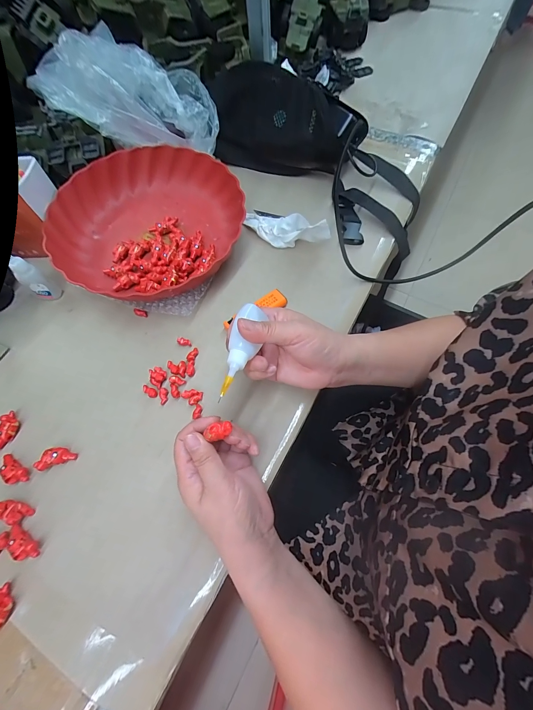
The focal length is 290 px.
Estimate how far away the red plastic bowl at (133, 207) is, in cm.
39.5
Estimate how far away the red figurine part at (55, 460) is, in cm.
29.6
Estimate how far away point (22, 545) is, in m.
0.260
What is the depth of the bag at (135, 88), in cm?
40.0
